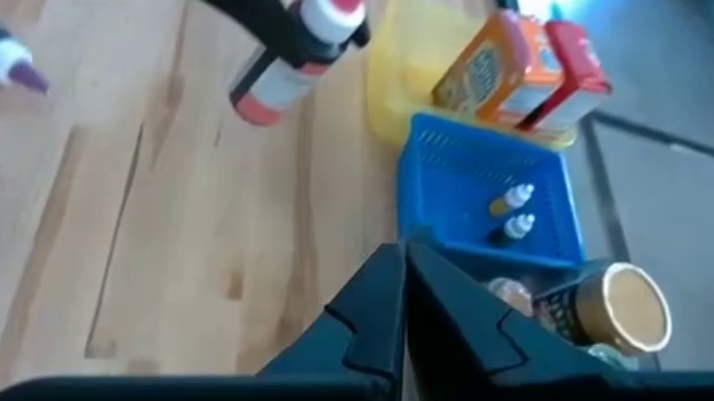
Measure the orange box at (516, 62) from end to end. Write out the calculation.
Real span ~ 8.7 cm
Opposite edges: (473, 115), (542, 30)
Span in pixels = sqrt((542 - 473)**2 + (115 - 30)**2) = 109 px
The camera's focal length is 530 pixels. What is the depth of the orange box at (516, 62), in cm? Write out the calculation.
Depth = focal length * real span / span in pixels = 530 * 8.7 / 109 = 42.3 cm
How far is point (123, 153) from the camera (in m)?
0.371
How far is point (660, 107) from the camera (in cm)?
237.7
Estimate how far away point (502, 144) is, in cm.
45.4
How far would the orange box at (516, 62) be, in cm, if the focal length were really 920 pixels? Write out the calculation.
Depth = focal length * real span / span in pixels = 920 * 8.7 / 109 = 73.4 cm
